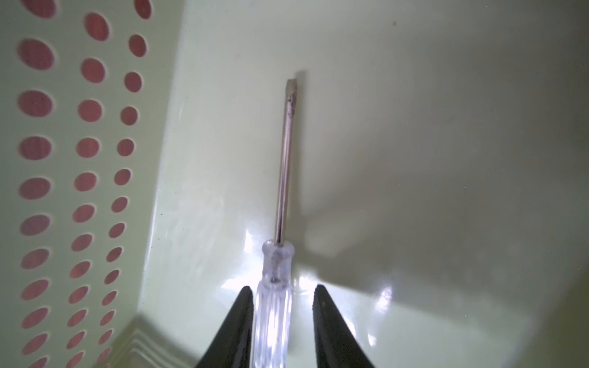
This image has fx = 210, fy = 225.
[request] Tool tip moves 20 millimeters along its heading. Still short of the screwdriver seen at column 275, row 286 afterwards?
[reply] No.
